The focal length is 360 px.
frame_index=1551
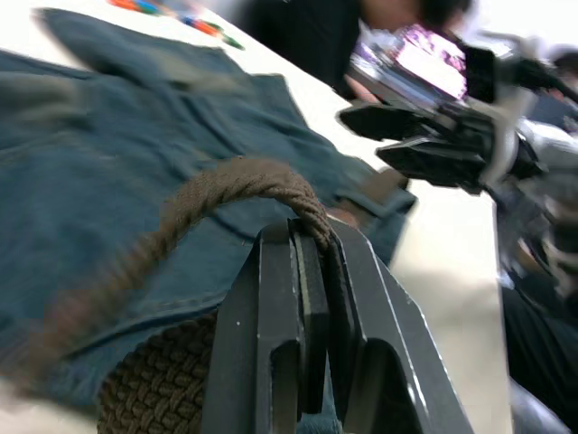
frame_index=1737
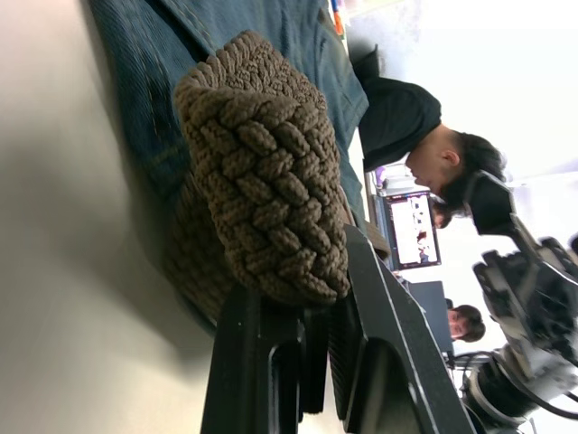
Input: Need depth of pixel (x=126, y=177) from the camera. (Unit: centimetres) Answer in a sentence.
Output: Its depth is about 10.6 cm.
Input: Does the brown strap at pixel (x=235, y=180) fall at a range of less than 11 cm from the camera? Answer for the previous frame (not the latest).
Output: yes
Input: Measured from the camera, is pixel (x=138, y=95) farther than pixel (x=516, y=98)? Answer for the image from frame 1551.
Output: yes
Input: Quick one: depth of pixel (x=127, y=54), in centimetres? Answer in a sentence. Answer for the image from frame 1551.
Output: It's 41.2 cm away.
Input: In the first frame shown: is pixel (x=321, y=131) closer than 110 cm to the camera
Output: yes
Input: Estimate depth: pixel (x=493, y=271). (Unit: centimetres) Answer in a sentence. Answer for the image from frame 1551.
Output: I'd estimate 46.8 cm.
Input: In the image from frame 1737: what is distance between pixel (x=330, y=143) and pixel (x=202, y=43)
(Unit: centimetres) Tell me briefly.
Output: Looks like 10.6 cm.
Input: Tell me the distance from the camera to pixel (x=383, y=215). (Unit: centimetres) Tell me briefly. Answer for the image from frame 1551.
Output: 37.5 cm from the camera.
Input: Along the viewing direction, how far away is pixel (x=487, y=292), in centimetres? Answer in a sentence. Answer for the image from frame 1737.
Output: It's about 24.0 cm away.
